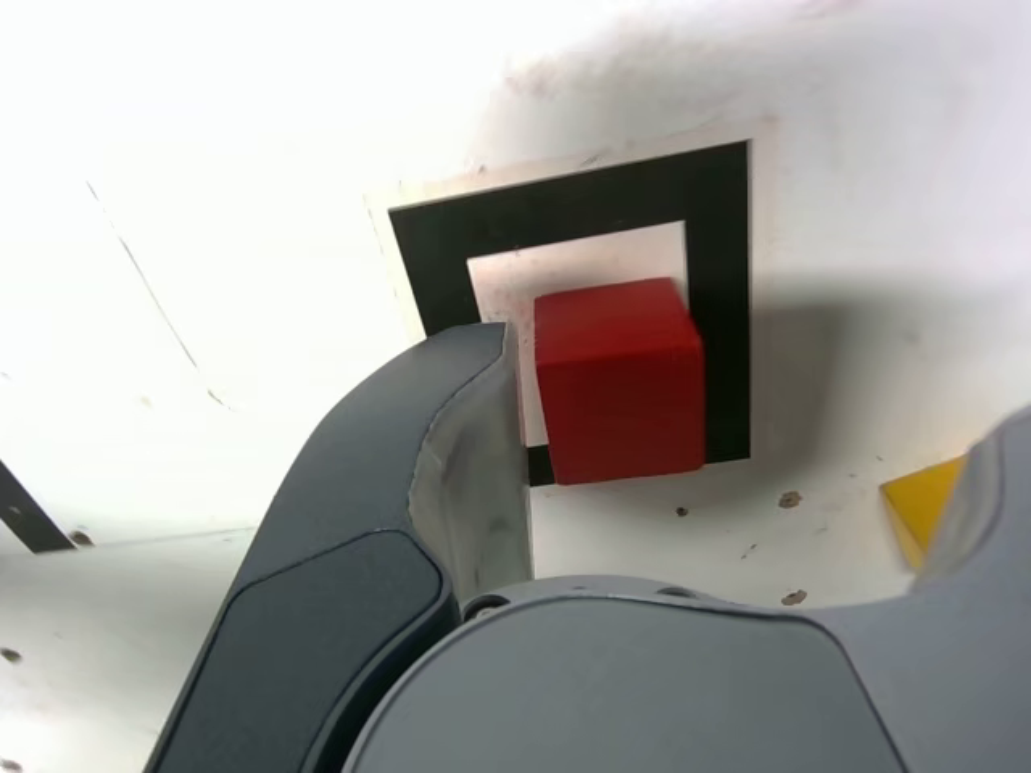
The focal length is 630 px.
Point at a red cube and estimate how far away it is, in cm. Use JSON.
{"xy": [621, 369], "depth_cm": 15.3}
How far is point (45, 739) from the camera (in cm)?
34.0
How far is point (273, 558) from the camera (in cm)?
7.5
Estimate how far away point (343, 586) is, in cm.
7.0
